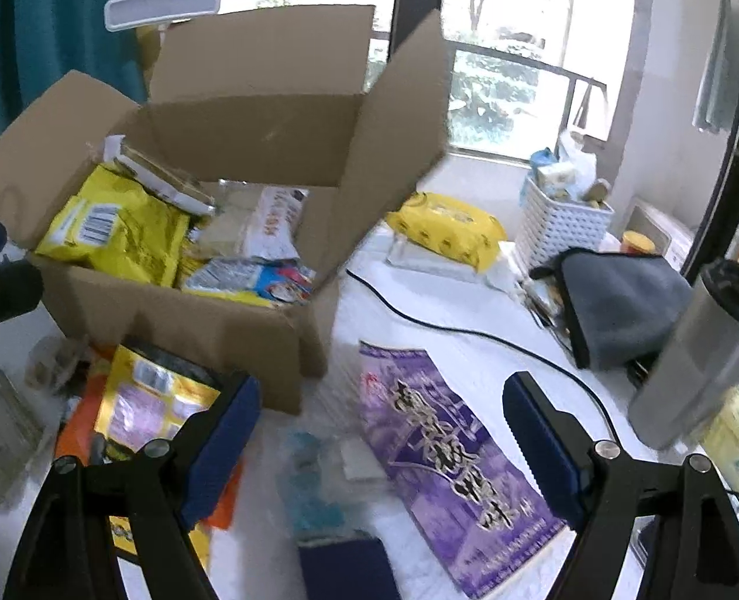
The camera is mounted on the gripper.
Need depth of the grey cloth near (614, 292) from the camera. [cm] 32.8 cm
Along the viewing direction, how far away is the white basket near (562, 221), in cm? 37.1 cm
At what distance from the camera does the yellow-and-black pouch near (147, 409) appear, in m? 0.207 m
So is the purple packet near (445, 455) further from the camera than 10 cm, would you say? Yes
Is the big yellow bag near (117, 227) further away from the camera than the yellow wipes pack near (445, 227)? No
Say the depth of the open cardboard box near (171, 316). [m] 0.202 m
